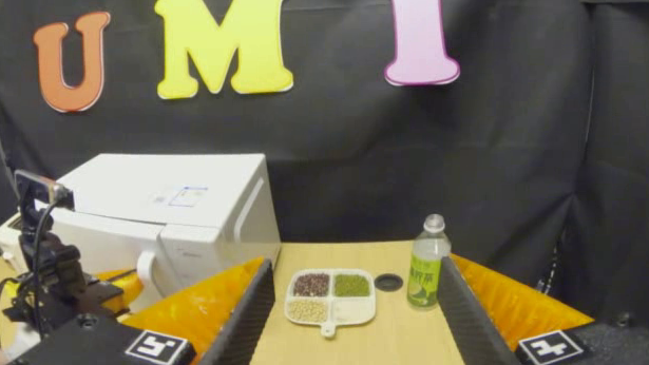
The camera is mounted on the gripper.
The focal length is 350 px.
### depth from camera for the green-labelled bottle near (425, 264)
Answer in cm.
46.8 cm.

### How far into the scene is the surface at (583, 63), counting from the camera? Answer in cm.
59.5 cm.

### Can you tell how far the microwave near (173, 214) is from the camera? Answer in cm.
42.2 cm.

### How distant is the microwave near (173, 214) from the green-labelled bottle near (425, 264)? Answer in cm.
35.9 cm.

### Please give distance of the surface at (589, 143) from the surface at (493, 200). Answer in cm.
30.9 cm.

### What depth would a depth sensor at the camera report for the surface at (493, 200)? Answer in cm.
79.1 cm.

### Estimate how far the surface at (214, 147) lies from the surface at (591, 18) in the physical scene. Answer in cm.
102.6 cm.

